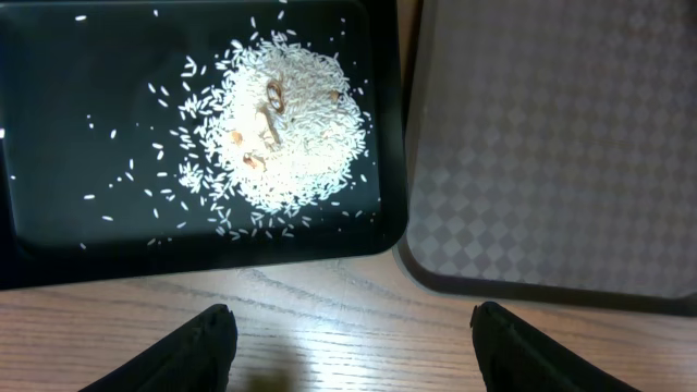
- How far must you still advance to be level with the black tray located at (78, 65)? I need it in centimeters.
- 17.9 cm.
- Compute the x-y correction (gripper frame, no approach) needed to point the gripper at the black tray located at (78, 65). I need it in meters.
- 0.183 m left, then 0.048 m up.
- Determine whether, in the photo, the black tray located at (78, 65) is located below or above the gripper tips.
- Above.
